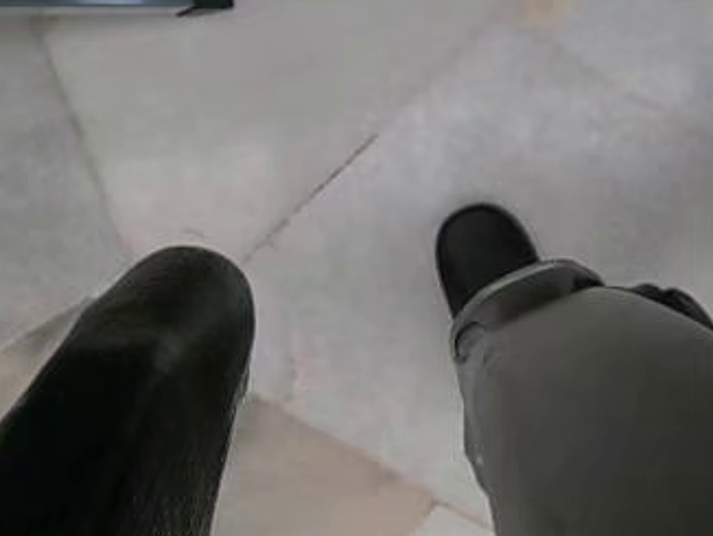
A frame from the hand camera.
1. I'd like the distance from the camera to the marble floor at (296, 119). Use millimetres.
Looks like 578mm.
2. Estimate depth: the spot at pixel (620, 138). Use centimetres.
The depth is 55.8cm.
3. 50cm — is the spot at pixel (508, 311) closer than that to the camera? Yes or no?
Yes.
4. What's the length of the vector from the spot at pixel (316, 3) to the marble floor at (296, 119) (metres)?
My estimate is 0.076m.
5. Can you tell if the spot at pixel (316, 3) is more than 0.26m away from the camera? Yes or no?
Yes.
